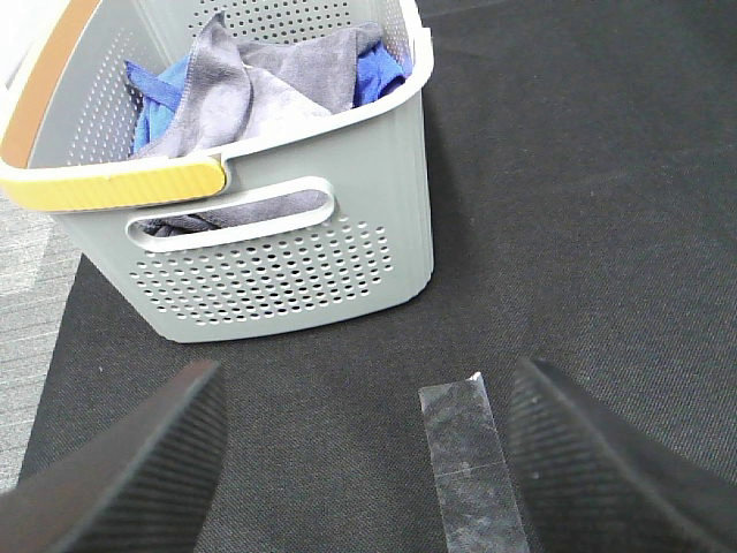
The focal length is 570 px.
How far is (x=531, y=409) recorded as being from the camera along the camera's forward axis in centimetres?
10.7

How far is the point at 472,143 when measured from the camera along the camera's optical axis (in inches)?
21.69

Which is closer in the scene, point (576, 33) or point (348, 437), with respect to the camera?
point (348, 437)

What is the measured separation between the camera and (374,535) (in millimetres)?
342

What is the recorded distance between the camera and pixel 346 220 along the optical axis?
35.6 centimetres

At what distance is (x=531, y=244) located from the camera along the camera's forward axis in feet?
1.512

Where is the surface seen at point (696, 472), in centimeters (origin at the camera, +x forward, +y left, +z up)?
(7.8, -4.5, -3.0)

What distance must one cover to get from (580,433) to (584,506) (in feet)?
0.035

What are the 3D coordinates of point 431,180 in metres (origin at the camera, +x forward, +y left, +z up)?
(0.528, -0.060, 0.066)

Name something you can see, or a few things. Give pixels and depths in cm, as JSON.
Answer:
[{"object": "bright blue cloth", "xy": [380, 69], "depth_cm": 51.7}, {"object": "large grey-lavender microfibre towel", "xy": [271, 93], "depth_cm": 49.0}, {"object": "grey perforated plastic basket", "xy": [301, 278], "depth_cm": 39.0}]

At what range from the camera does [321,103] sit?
0.480 meters

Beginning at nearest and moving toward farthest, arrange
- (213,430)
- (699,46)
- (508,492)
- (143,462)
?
1. (143,462)
2. (213,430)
3. (508,492)
4. (699,46)

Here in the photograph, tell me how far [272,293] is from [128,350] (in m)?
0.148

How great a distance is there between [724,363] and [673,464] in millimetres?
354

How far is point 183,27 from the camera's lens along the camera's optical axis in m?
0.603

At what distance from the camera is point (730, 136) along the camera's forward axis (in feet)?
1.635

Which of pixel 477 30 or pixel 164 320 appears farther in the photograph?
pixel 477 30

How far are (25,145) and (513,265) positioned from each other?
1.157 ft
